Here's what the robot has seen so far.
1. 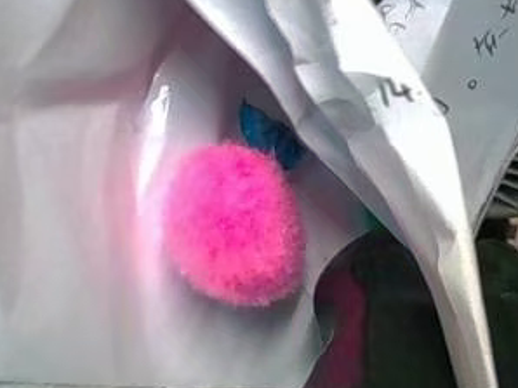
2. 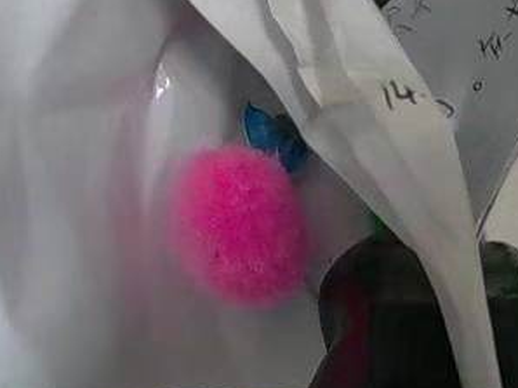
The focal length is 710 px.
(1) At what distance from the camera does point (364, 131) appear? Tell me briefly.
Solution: Roughly 7.6 cm from the viewpoint.
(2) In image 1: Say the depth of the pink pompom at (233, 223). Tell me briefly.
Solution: It's 10.0 cm away.
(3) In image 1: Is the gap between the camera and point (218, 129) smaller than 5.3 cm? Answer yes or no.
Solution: No
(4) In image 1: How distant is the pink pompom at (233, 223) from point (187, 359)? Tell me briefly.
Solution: It's about 2.4 cm.
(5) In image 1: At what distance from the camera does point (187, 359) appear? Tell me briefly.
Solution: 10.9 cm from the camera.
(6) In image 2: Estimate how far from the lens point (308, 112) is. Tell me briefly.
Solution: It's roughly 8.8 cm from the lens.
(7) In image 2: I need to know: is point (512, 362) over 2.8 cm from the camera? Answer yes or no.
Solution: Yes
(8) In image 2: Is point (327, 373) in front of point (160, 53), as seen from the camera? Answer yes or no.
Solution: Yes
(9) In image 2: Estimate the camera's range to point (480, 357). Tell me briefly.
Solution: Somewhere near 5.8 cm.
